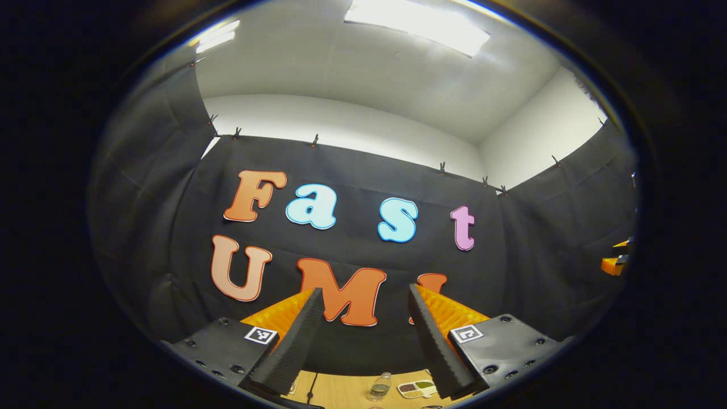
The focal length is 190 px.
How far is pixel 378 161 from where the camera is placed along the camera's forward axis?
0.752 metres

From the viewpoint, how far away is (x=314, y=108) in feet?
5.174

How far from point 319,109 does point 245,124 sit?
31.28 inches

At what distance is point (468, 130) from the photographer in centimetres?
181.7

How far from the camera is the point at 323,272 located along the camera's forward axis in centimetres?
58.0

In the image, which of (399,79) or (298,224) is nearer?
(298,224)

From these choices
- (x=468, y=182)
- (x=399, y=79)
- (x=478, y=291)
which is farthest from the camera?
(x=399, y=79)

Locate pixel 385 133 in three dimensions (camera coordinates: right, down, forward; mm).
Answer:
(220, -812, 1608)

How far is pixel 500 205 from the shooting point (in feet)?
2.538

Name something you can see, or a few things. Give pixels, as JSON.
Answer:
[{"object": "small bottle", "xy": [379, 389]}, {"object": "divided dish", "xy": [417, 389]}]

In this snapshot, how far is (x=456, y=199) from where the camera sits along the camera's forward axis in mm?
730

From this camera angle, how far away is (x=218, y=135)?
2.495ft

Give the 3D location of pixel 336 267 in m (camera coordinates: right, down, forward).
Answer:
(-0.090, 0.234, 0.591)

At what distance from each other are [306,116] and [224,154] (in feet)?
3.506

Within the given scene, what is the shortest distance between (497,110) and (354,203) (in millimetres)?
2111

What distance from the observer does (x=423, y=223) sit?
667 millimetres

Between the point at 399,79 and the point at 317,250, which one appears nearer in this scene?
the point at 317,250

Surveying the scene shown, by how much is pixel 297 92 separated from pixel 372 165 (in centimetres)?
177.3
